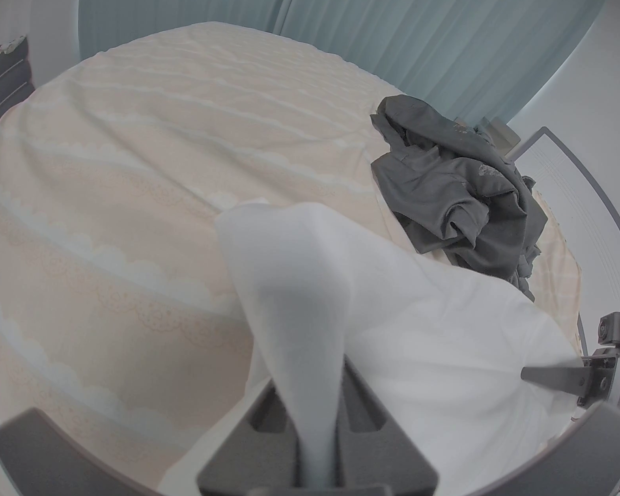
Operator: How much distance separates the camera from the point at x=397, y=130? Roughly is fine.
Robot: 33 centimetres.
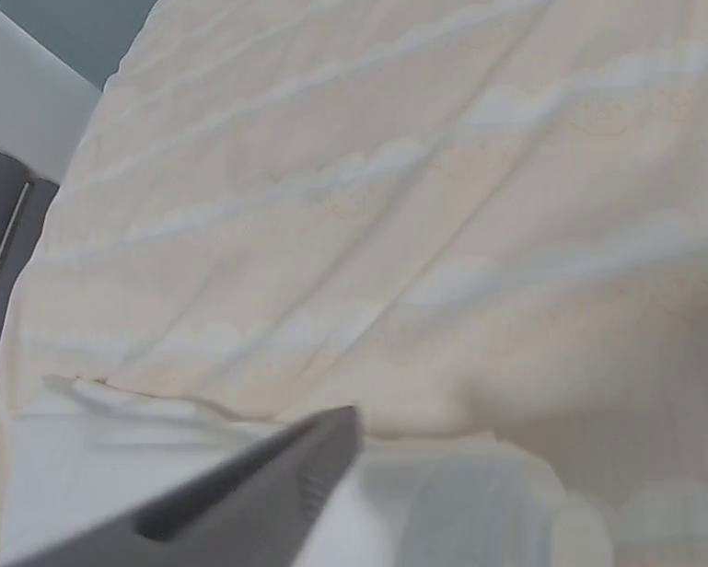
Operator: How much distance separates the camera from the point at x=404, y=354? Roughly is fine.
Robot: 16 centimetres.
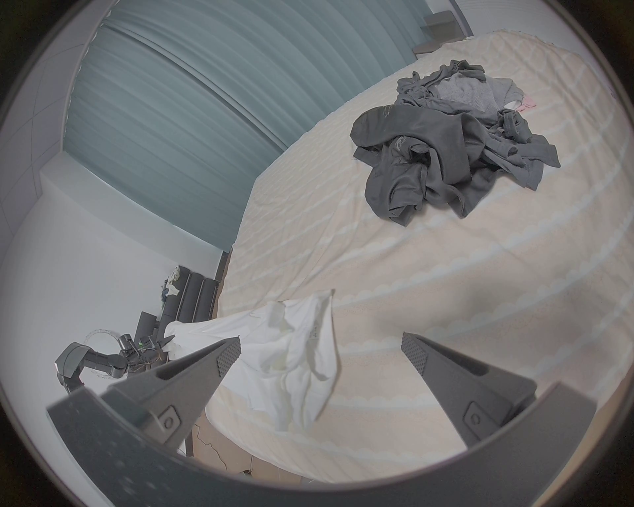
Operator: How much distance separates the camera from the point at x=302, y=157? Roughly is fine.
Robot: 76 centimetres.
